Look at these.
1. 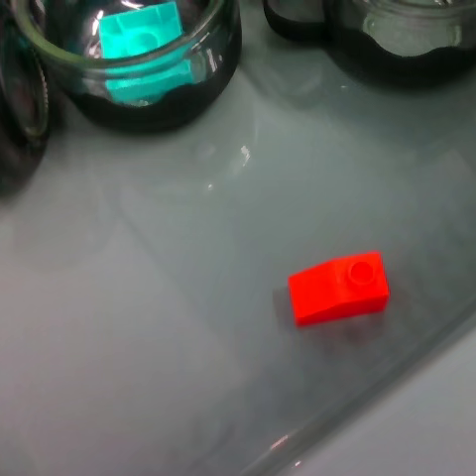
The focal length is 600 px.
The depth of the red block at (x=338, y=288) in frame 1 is 19.3 centimetres.
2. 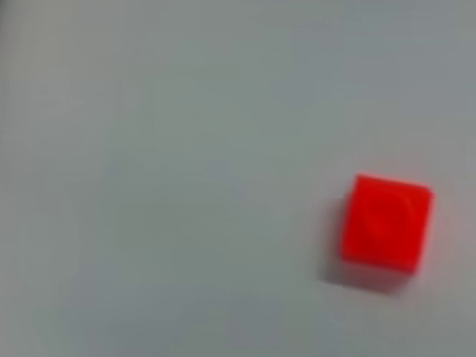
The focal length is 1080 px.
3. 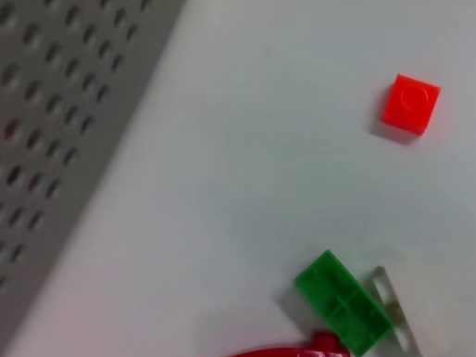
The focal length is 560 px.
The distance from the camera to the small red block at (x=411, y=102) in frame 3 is 19.2 centimetres.
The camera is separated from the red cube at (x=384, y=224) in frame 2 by 20.9 centimetres.
